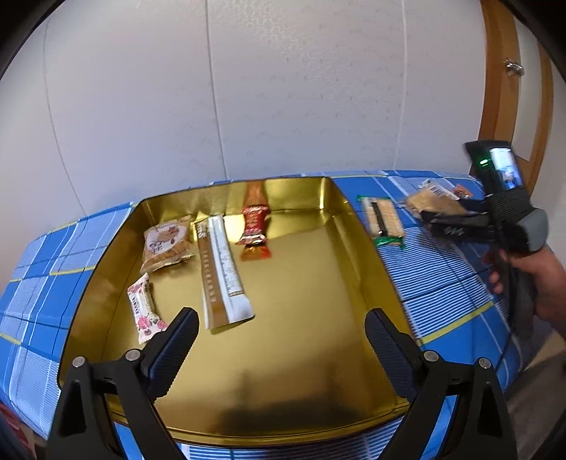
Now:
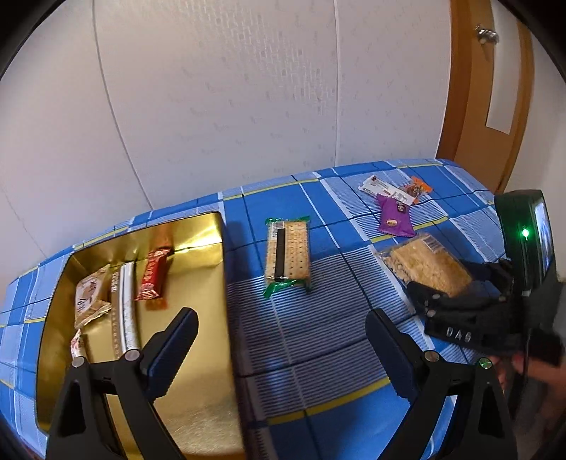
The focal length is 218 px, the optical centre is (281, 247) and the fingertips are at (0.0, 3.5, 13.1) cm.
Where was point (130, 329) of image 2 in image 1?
[231, 270]
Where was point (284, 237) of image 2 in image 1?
[377, 208]
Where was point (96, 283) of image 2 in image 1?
[178, 228]
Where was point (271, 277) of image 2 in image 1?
[377, 233]
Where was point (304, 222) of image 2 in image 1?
[389, 200]
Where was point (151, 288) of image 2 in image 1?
[259, 233]
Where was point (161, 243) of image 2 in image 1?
[257, 201]
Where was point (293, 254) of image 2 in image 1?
[389, 219]
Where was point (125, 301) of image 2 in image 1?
[220, 246]
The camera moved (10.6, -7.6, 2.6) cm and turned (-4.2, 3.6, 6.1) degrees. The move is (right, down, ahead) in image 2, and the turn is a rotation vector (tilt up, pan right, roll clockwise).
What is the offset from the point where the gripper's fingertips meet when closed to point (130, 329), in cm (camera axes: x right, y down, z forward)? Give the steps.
Match in image 1: (231, 270)
Lens distortion: too large to triangulate
Depth: about 18.6 cm
Right of the camera: about -16.8 cm
Down from the camera: about 9.1 cm
From the fingertips = (right, down, depth) - fingertips = (-16.8, 9.1, 18.6) - (0.0, 3.5, 13.1) = (-16.8, 5.6, 5.5) cm
Between the fingers? no
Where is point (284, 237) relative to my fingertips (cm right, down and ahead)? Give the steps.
Match in image 1: (377, 208)
Lens distortion: too large to triangulate
Depth: about 25.4 cm
Right of the camera = (x - centre x) * depth / focal length = (284 - 281) * 25.4 / 218 = 0.3 cm
Down from the camera = (y - centre y) * depth / focal length = (237 - 247) * 25.4 / 218 = -1.2 cm
From the fingertips = (right, down, depth) - fingertips = (0.3, -1.2, 25.4) - (0.0, 3.5, 13.1) = (0.3, -4.7, 12.3) cm
Between the fingers? no
